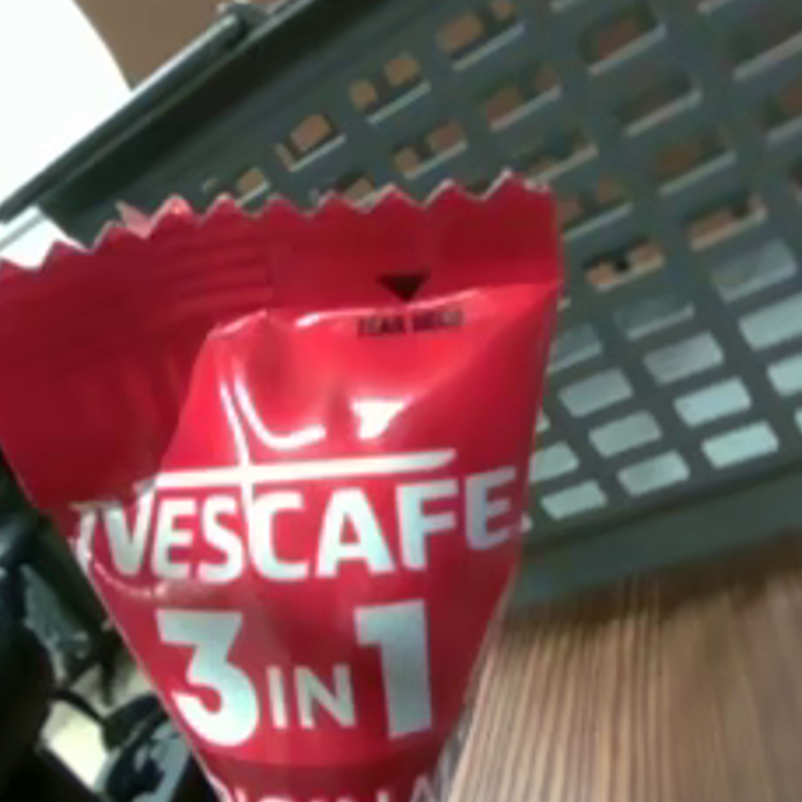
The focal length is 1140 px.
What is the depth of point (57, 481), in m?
0.071
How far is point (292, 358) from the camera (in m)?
0.066
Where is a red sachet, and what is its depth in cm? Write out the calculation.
Location: (253, 379)
Opposite edges: (134, 649), (536, 394)
Span in the image = sqrt((536 - 134)^2 + (649 - 394)^2) = 476 px
True span ≈ 2.9 cm
Depth = focal length * true span / span in the image = 1140 * 2.9 / 476 = 6.9 cm
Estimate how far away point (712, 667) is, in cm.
41.6
